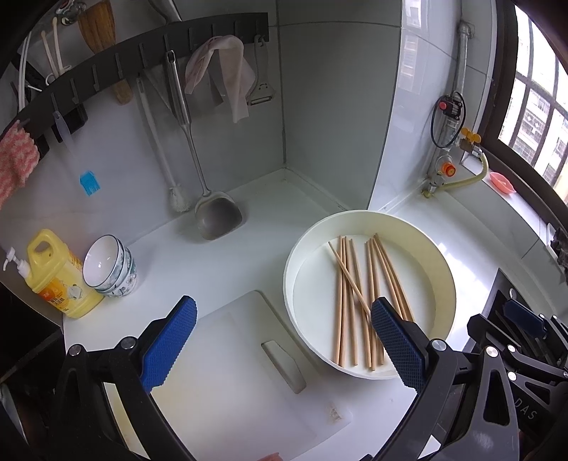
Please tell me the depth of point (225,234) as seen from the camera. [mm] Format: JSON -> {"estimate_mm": 461}
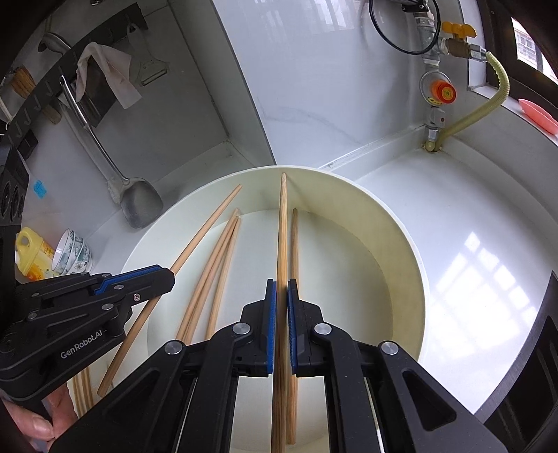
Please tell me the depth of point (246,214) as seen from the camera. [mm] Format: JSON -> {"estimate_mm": 269}
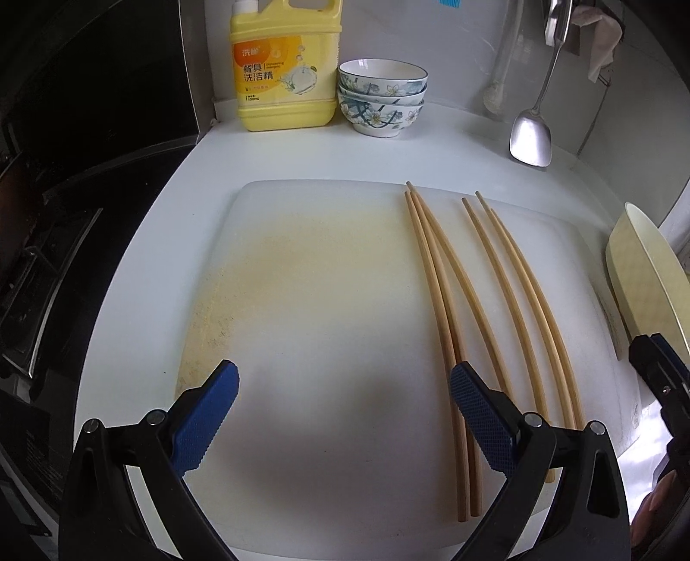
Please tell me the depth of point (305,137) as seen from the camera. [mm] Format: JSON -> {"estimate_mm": 302}
